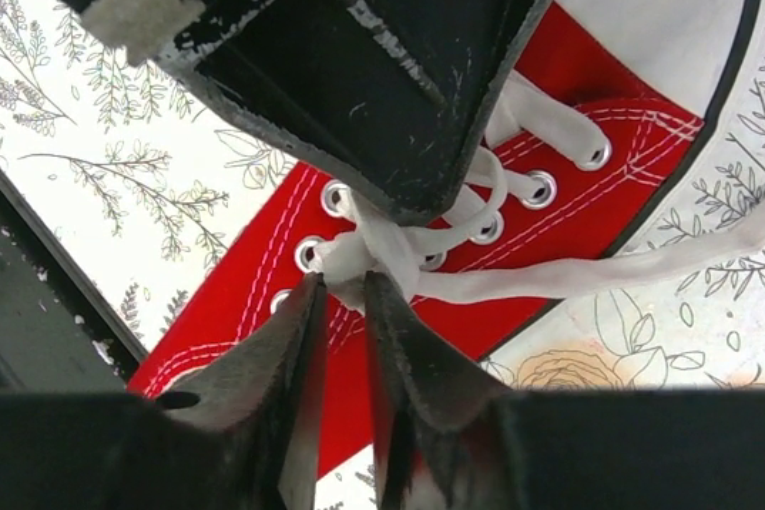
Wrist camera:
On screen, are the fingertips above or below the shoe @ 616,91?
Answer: below
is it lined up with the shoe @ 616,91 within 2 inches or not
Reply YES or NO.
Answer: NO
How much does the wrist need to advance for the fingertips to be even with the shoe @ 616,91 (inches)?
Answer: 1.4 inches
